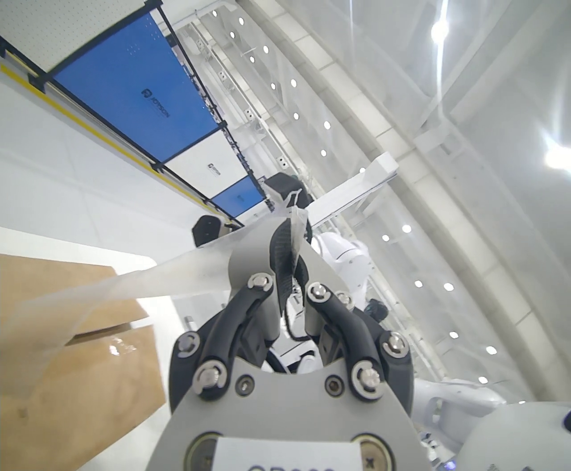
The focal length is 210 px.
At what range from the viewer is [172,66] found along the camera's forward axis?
186.8 centimetres

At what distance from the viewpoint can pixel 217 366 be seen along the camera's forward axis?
62 millimetres

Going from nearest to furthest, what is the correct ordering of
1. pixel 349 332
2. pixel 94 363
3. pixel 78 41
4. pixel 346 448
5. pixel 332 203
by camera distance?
1. pixel 346 448
2. pixel 349 332
3. pixel 94 363
4. pixel 78 41
5. pixel 332 203

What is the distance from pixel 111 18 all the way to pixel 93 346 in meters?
2.30

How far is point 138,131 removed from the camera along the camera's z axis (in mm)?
2221

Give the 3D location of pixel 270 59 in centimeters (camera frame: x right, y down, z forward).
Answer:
(-67.7, -527.2, 619.5)

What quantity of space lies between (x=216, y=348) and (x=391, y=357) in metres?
0.06

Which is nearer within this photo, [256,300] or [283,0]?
[256,300]

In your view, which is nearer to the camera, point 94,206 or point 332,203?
point 94,206

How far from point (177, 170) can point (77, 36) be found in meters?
1.74

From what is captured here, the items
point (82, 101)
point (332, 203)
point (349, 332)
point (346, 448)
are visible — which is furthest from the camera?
point (332, 203)

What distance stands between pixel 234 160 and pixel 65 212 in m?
2.58

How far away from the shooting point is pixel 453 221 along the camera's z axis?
449.8 centimetres

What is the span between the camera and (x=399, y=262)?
6388 mm

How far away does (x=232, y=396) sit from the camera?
0.186 feet

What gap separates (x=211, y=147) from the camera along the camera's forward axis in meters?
2.96

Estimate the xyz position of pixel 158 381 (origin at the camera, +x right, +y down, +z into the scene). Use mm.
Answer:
(-203, 222, 309)

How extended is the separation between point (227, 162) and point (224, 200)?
109.8 centimetres

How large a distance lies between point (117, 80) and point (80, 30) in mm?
424

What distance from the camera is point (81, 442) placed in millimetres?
187

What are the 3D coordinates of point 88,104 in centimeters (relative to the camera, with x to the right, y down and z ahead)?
(-181.3, -116.5, 175.1)

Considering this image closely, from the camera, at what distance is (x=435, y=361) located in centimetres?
574.5

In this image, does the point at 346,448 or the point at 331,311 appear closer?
the point at 346,448
